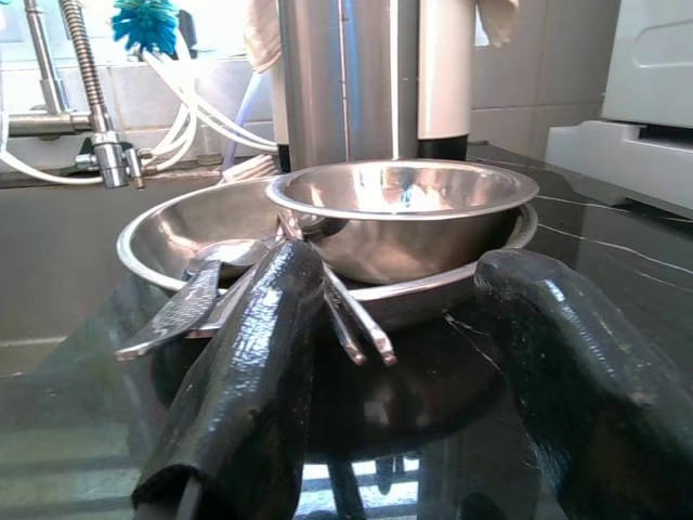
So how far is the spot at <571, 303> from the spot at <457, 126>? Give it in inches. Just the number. 17.1
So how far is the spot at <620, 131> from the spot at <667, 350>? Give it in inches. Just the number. 13.8
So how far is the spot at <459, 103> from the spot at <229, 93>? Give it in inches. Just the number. 11.6
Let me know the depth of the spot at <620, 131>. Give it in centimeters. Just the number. 43.0
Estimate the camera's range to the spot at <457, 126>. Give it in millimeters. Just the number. 466
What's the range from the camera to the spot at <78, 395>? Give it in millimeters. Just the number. 144
